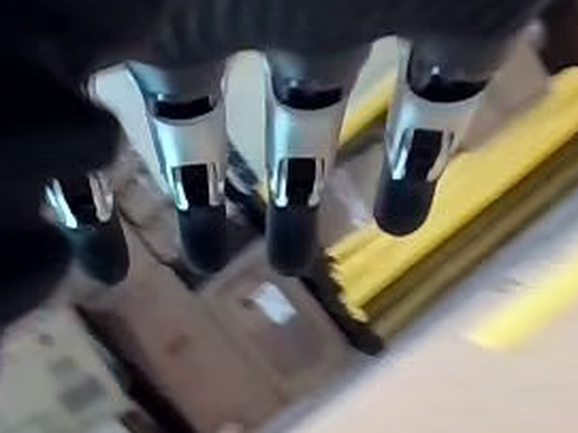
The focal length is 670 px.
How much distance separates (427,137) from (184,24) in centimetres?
7.3

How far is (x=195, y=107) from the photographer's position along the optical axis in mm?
138

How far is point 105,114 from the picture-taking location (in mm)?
69

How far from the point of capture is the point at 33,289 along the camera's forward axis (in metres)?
0.066

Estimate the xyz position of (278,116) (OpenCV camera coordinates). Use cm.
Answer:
(-0.3, -2.0, 14.5)

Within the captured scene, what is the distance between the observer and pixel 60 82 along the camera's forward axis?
62 mm

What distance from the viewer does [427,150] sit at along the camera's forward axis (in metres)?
0.151

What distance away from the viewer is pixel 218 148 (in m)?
0.154

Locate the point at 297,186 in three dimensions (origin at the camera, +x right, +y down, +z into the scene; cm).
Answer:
(0.2, -0.6, 16.0)

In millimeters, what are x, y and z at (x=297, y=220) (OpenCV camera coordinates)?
(2, 1, 171)

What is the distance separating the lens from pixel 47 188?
0.071 meters

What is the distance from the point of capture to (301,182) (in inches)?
6.27

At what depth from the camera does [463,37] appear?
0.102 m
